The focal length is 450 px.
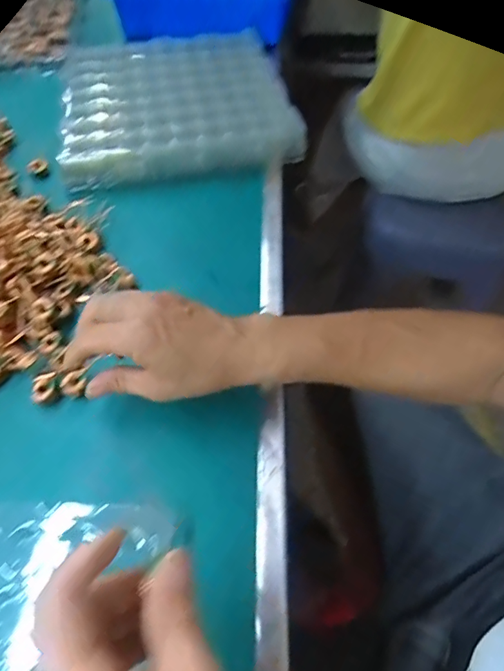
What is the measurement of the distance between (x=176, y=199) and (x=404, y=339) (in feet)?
1.146

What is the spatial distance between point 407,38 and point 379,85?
11.6cm

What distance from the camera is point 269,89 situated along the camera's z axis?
59.7 cm

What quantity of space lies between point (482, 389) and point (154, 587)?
0.285 meters

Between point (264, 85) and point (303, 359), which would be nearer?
point (303, 359)

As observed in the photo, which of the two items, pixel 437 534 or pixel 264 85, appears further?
pixel 264 85

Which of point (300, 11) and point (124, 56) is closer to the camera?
point (124, 56)

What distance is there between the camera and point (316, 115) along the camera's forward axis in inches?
40.38

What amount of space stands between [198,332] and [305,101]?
904 mm

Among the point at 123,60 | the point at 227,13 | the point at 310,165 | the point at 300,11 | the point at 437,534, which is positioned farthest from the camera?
the point at 310,165

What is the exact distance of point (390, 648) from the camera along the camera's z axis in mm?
443

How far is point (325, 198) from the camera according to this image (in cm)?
121.3

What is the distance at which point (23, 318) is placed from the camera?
0.392 meters

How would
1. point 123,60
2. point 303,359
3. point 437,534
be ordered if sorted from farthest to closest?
point 123,60, point 437,534, point 303,359

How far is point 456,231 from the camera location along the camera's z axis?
802mm

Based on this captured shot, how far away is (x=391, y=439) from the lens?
0.507 m

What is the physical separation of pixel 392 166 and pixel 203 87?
38.7 cm

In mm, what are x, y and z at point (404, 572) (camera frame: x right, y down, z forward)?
(152, 237, 452)

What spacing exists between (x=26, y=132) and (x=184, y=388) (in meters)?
0.446

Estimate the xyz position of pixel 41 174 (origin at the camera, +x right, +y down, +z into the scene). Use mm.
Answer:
(-249, -190, 536)

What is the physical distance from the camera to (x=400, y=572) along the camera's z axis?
17.88 inches

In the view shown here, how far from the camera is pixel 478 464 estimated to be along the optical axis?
0.489 metres

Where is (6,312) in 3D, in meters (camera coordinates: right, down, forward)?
(-0.214, -0.020, 0.394)
